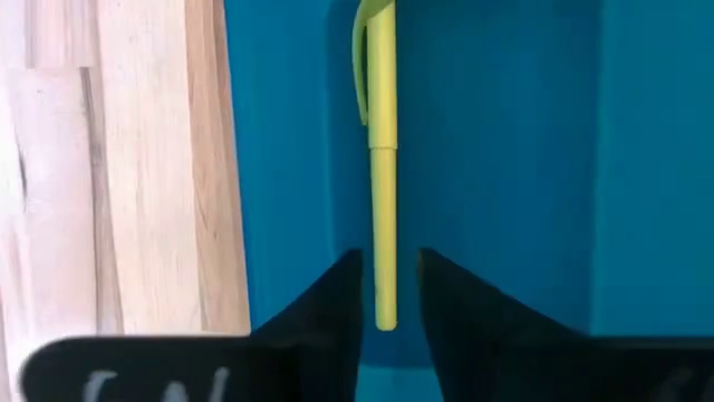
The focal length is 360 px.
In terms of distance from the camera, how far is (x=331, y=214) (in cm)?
15.9

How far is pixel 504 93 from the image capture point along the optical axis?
144mm

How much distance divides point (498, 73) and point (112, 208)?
0.181 metres

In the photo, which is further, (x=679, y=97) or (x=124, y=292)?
(x=124, y=292)

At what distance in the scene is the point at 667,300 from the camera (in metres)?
0.145

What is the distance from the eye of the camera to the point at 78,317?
0.177 metres

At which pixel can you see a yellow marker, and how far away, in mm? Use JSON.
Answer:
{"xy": [380, 168], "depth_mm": 131}

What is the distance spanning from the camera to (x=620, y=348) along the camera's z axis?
1.37 inches

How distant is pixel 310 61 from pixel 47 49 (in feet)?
0.402

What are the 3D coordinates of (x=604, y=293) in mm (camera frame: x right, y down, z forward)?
(101, 37, 148)

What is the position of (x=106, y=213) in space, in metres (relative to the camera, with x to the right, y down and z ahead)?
(-0.120, 0.005, 0.169)

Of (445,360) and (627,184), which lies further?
(627,184)

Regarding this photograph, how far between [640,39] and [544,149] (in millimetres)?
51

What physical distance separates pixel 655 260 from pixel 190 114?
0.204m

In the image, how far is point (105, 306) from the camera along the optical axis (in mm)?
175

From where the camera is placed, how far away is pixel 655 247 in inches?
5.67

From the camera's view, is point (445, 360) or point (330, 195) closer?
point (445, 360)

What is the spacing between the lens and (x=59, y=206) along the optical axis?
171 millimetres
